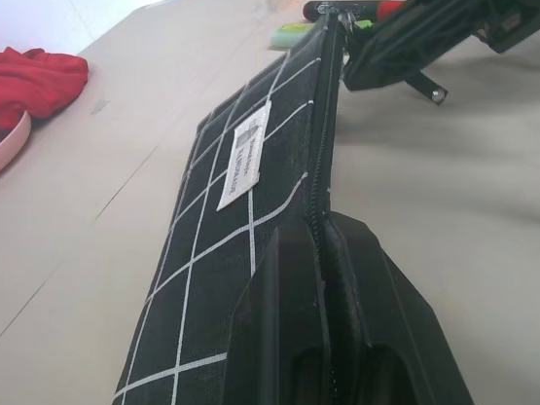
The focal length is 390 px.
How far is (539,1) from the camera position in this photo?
0.518 ft

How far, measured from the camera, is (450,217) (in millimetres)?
165

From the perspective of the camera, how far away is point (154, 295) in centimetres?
17.0

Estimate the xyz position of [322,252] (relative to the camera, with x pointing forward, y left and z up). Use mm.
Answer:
(78, -11, -10)

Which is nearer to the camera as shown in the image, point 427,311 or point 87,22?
point 427,311

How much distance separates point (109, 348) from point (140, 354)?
4.2cm

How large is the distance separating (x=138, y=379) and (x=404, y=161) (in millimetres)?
158

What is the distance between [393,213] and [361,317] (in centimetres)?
12.7

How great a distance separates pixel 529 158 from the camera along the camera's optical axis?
0.567 ft

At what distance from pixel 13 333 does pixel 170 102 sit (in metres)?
0.243

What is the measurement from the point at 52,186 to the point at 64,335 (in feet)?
0.605

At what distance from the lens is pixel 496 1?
0.173 meters

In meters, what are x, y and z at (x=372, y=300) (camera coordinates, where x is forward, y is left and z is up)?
(0.063, -0.017, -0.016)

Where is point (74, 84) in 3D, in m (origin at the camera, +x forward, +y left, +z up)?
(0.511, 0.252, 0.153)

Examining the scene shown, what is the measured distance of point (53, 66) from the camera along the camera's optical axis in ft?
1.695

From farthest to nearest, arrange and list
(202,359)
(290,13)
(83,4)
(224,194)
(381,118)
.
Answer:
1. (83,4)
2. (290,13)
3. (381,118)
4. (224,194)
5. (202,359)

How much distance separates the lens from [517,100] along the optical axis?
202 mm

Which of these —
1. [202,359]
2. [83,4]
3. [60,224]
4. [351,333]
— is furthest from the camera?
[83,4]

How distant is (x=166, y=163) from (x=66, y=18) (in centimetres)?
56.0

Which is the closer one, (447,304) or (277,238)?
(277,238)

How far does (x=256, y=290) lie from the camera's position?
0.221 feet

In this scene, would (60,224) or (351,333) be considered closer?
(351,333)

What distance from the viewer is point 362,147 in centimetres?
22.0
